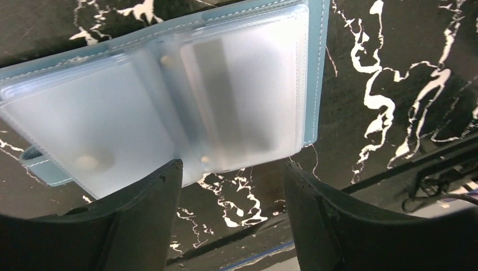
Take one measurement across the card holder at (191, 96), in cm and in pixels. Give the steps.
Real size ≈ 13.7 cm
Opposite edges: (36, 146), (306, 71)
Apparent size = sqrt((306 - 36)^2 + (146 - 71)^2) = 280 px
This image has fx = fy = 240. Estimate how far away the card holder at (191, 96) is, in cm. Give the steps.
Depth = focal length * real size / apparent size = 240 * 13.7 / 280 = 11.7 cm
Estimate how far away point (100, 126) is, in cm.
11.4
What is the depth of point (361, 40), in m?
0.135
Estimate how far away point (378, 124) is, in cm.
19.1
